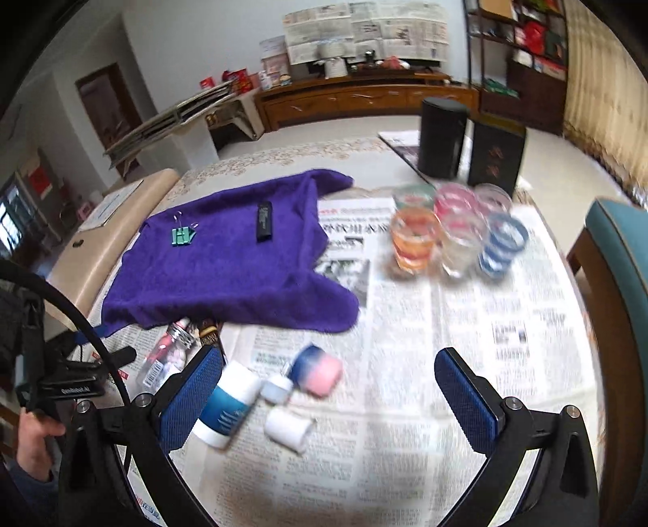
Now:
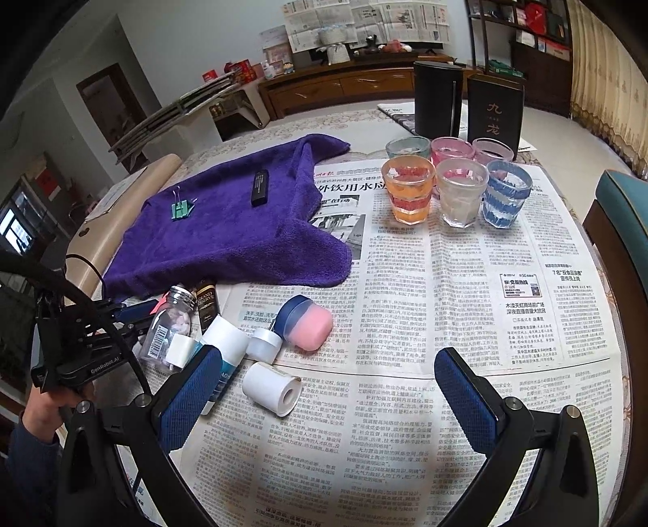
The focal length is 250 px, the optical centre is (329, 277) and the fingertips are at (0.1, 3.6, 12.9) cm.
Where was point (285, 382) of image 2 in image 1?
[304, 425]
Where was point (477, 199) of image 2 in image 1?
[476, 250]
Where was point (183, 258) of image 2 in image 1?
[189, 293]
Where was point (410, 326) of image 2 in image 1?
[411, 372]
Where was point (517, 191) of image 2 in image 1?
[514, 244]
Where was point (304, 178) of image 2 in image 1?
[312, 220]
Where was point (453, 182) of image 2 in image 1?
[456, 238]
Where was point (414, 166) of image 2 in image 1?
[419, 216]
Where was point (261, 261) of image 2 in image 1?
[272, 307]
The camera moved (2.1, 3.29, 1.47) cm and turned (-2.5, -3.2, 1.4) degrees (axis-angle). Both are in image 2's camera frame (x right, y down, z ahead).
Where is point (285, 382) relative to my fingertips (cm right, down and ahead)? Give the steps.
Match in image 1: (304, 425)
Lens distortion: large, but it has little effect on this depth
With the camera's turn undone = (304, 425) rotated by (2.5, 3.2, -1.4) degrees = (322, 411)
Shift in x = 322 - 285 = 37 px
Pixels from centre = 322 - 329 = -7 px
Depth = (focal length * move right - pixels from centre * move ahead) / shift = (250 * 2.1 - (-7) * 1.47) / 37 = (525 - (-10.29)) / 37 = 535.29 / 37 = 14.5 cm
Right of the camera ≈ -2.8 cm
Down from the camera ≈ 6.6 cm
Offset = (right, down, depth) - fingertips = (-2.8, 6.6, 14.5) - (0.1, 3.6, 12.9) = (-2.9, 3.0, 1.6) cm
Would the fingertips close on that exact spot? no
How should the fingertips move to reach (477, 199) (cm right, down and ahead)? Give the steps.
Match in image 1: (476, 250)
Lens distortion: too large to triangulate
Estimated depth ≈ 17.6 cm
Right of the camera ≈ 12.5 cm
Down from the camera ≈ -6.5 cm
Offset = (right, down, depth) - fingertips = (12.5, -6.5, 17.6) - (0.1, 3.6, 12.9) = (12.4, -10.1, 4.7) cm
Would the fingertips close on that exact spot? no
